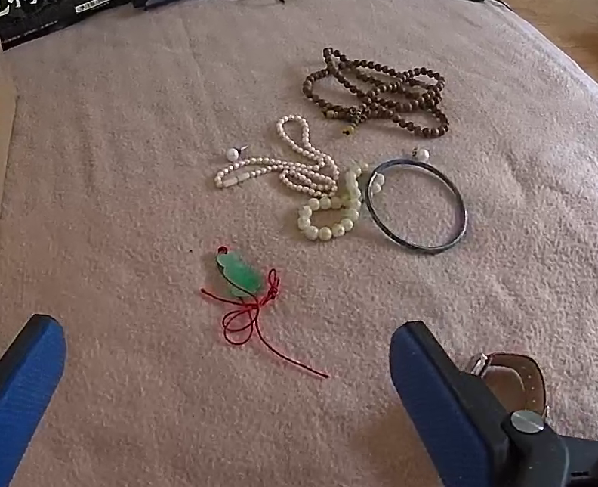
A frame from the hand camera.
By my estimate, the surface at (127, 34) is 39.5 cm from the camera.
The depth at the surface at (588, 85) is 41.7 cm.
The surface at (296, 472) sits 19.8 cm from the camera.
The estimated depth of the surface at (537, 224) from the camera is 29.5 cm.
